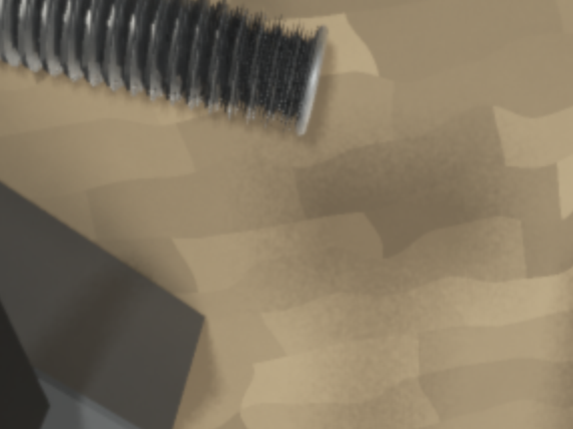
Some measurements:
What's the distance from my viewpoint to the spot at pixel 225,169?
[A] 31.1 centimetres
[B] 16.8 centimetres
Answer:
B
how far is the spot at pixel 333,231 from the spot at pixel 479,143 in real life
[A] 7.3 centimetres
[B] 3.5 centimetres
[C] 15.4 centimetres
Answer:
B
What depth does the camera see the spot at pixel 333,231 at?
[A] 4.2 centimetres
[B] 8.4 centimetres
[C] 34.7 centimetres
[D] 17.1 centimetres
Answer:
D
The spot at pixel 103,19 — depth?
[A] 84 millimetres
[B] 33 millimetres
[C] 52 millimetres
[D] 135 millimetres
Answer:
D
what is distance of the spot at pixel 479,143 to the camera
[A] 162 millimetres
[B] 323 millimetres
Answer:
A
